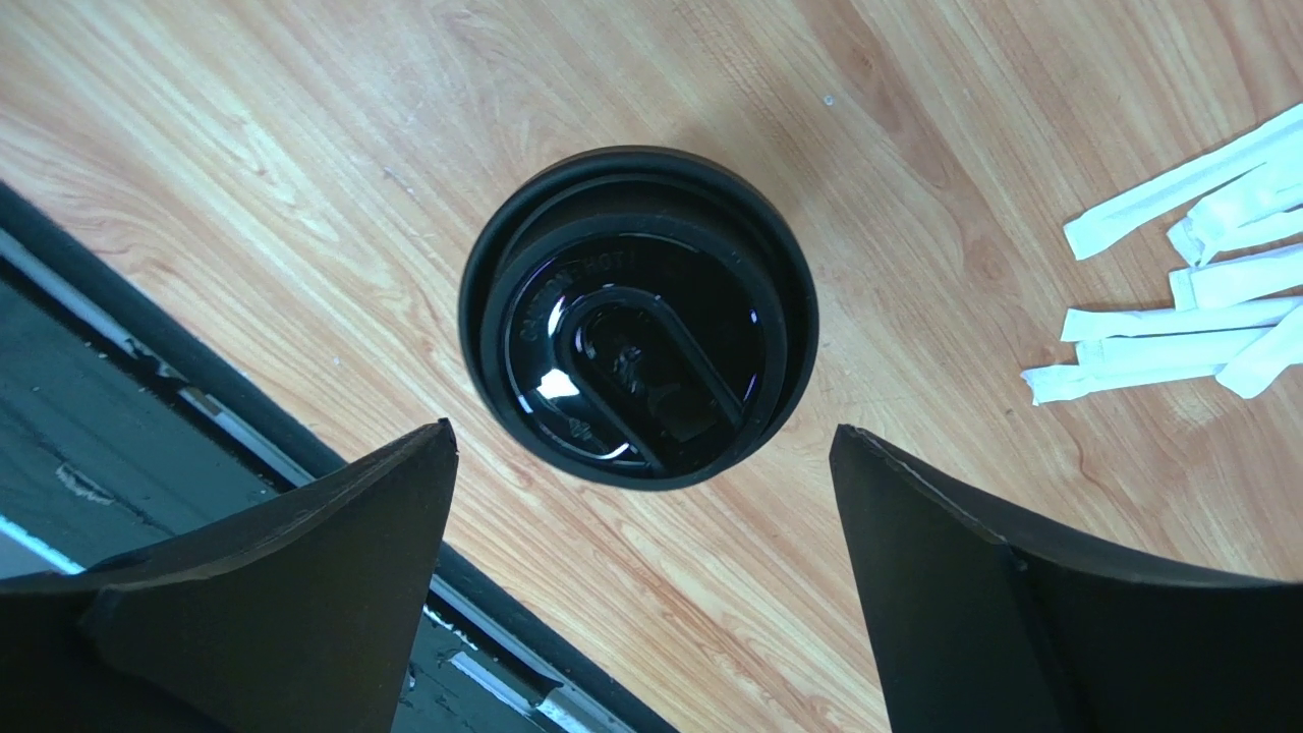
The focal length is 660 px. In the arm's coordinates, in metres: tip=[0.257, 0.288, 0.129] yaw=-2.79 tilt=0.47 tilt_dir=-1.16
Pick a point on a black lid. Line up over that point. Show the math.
Black lid: at (639, 314)
Spot straight below the gripper: (641, 429)
Error right in the picture ≈ 0.000 m
Error up in the picture ≈ 0.028 m
Picture right, in the arm's axes = (cos(yaw), sin(yaw)) = (cos(-2.79), sin(-2.79)) = (-0.939, -0.344)
Picture up, in the arm's axes = (-sin(yaw), cos(yaw)) = (0.344, -0.939)
Move = error right * picture right + error up * picture up = 0.000 * (-0.939, -0.344) + 0.028 * (0.344, -0.939) = (0.010, -0.026) m
Target = tip + move = (0.257, 0.288) + (0.010, -0.026) = (0.267, 0.262) m
Length of the move = sqrt(0.010^2 + (-0.026)^2) = 0.028 m
Lined up already (within 0.02 m)? 0.028 >= 0.02, so no
